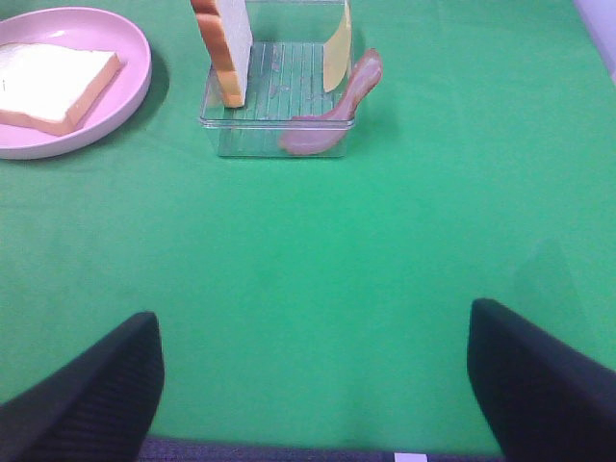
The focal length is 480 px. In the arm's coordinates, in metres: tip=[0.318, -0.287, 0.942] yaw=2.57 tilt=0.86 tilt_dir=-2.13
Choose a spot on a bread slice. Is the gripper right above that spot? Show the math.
Bread slice: at (50, 82)
Going straight down, the gripper lands at: (305, 423)
Gap right in the picture ≈ -0.237 m
Gap up in the picture ≈ 0.300 m
Picture right, in the arm's axes = (cos(yaw), sin(yaw)) = (cos(2.57), sin(2.57)) = (-0.841, 0.541)
Picture up, in the arm's axes = (-sin(yaw), cos(yaw)) = (-0.541, -0.841)
Move = gap right × picture right + gap up × picture up = -0.237 × (-0.841, 0.541) + 0.300 × (-0.541, -0.841) = (0.037, -0.381) m
New position = tip + move = (0.318, -0.287) + (0.037, -0.381) = (0.355, -0.668) m
Distance to move = √(0.037² + (-0.381)²) = 0.383 m
Lined up (within 0.02 m)? 0.383 ≥ 0.02, so no
